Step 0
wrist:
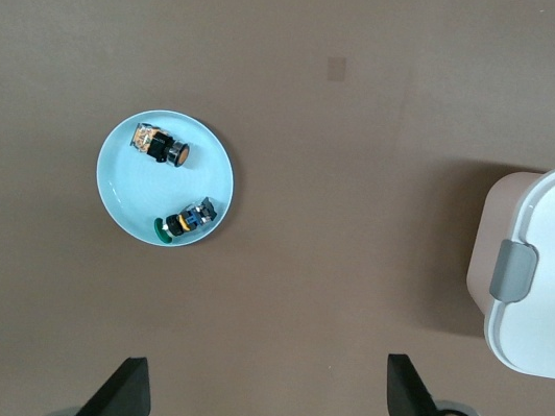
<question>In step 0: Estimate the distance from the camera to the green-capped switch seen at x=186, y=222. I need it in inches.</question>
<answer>Seen from the camera, the green-capped switch seen at x=186, y=222 lies at a depth of 21.2 in.</answer>
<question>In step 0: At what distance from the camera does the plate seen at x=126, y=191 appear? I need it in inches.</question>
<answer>The plate seen at x=126, y=191 appears at a camera distance of 22.4 in.</answer>
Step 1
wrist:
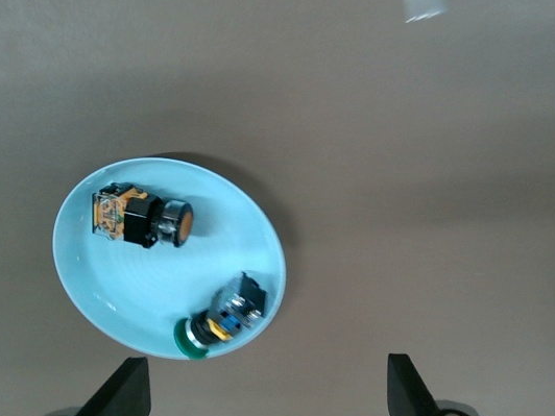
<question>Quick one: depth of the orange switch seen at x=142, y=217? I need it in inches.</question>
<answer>In this image, the depth of the orange switch seen at x=142, y=217 is roughly 11.6 in.</answer>
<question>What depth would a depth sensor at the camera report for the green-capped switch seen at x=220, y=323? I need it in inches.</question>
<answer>The z-distance from the camera to the green-capped switch seen at x=220, y=323 is 12.7 in.</answer>
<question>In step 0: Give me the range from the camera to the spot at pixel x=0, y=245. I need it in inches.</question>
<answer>The spot at pixel x=0, y=245 sits 23.8 in from the camera.</answer>
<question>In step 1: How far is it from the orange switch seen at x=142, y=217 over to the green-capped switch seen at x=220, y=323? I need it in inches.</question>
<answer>The distance separating the orange switch seen at x=142, y=217 and the green-capped switch seen at x=220, y=323 is roughly 4.0 in.</answer>
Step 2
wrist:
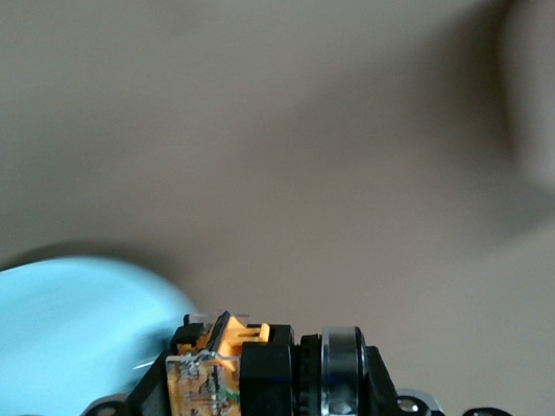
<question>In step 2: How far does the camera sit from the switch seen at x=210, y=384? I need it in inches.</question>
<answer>The range from the camera to the switch seen at x=210, y=384 is 5.1 in.</answer>
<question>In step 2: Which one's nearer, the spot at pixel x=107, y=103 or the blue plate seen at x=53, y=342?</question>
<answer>Weighing the spot at pixel x=107, y=103 against the blue plate seen at x=53, y=342 for camera distance, the nearer is the spot at pixel x=107, y=103.</answer>
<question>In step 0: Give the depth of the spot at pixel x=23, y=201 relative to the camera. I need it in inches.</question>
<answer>The depth at the spot at pixel x=23, y=201 is 23.1 in.</answer>
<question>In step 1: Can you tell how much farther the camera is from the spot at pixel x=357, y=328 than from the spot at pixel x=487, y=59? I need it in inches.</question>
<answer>The offset in depth of the spot at pixel x=357, y=328 relative to the spot at pixel x=487, y=59 is 3.7 in.</answer>
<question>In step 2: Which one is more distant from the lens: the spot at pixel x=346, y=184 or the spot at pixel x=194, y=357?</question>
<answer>When the spot at pixel x=346, y=184 and the spot at pixel x=194, y=357 are compared by camera distance, the farther is the spot at pixel x=346, y=184.</answer>
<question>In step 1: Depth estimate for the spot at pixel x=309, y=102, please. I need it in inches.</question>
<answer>Looking through the camera, the spot at pixel x=309, y=102 is about 11.2 in away.</answer>
